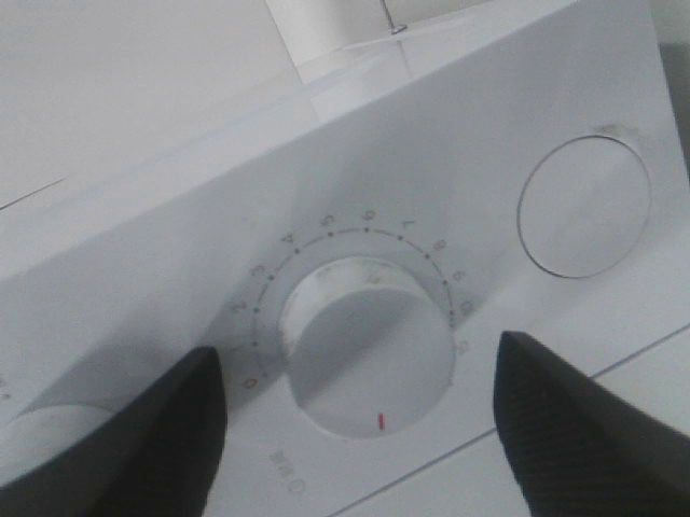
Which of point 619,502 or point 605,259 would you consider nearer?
point 619,502

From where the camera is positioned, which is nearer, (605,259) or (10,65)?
(605,259)

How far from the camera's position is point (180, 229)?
11.6 cm

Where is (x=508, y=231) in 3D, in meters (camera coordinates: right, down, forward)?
(0.039, -0.002, 0.129)

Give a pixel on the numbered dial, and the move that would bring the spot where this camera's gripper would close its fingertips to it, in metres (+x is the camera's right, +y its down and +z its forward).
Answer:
(367, 345), offset (0.004, -0.009, -0.008)

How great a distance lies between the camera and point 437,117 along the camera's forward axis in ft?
0.39

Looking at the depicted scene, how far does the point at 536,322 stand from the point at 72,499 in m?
0.11

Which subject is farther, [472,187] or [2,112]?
[2,112]

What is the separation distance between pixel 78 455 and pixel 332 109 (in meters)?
0.09

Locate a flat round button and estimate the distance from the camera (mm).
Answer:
[584,206], 131 mm

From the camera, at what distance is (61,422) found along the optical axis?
114 mm

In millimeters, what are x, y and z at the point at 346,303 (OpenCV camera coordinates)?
(0, 13, 110)

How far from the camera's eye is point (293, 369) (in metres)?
0.11

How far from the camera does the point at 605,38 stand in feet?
0.40

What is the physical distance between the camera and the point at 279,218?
11.8 centimetres

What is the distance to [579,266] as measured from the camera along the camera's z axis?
135mm

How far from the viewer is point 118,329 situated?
0.12 meters

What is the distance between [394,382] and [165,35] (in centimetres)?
66.0

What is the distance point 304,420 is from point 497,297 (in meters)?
0.06
